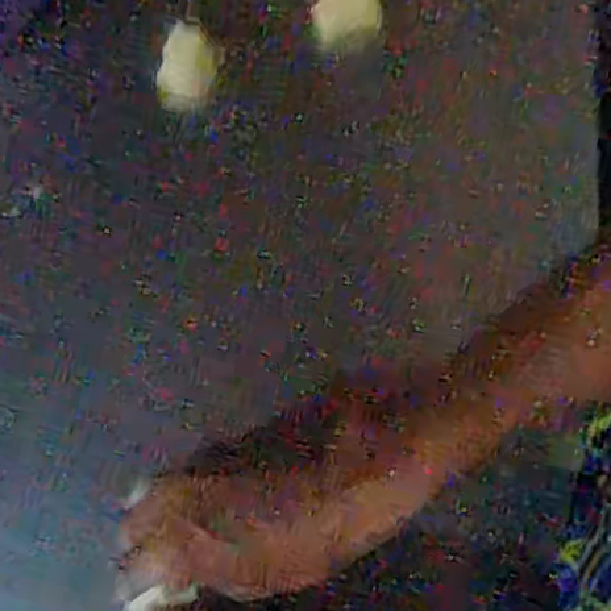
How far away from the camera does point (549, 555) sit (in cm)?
35.4

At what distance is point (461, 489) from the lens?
0.377 metres

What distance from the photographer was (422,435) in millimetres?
389

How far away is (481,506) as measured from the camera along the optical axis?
37.3 cm
